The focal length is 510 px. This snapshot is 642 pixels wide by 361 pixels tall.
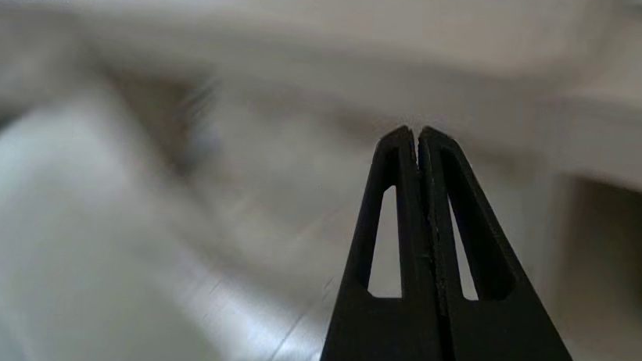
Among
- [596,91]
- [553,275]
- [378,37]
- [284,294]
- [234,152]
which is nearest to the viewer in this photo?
[596,91]

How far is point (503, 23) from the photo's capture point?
44.9 centimetres

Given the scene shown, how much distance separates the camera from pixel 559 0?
44.7cm

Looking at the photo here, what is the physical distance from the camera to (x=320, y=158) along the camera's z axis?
2.984ft

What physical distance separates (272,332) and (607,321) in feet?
2.75

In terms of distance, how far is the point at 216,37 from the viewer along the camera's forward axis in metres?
0.61

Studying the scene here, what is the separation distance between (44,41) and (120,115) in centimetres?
18.0

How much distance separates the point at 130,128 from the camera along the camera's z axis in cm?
105.8

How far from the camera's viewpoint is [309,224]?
994 mm

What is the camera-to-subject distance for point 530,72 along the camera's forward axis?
395mm

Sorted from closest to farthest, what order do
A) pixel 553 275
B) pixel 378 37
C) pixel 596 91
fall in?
pixel 596 91 < pixel 378 37 < pixel 553 275

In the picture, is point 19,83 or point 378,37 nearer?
point 378,37

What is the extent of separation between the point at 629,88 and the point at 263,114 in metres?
0.70

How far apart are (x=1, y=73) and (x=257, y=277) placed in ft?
2.59

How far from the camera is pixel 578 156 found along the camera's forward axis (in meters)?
0.43

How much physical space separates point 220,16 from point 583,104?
0.41m

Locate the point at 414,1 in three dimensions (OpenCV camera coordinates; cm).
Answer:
(9.7, -18.6, 51.3)

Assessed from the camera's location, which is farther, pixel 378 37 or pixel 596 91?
pixel 378 37

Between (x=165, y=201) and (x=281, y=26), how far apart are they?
83.8cm

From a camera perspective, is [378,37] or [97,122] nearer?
[378,37]

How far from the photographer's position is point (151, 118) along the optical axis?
1085 millimetres

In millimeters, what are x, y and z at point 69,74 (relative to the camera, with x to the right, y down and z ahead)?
(-450, -193, 964)

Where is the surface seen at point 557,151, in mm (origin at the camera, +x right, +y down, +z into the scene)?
(217, -26, 444)
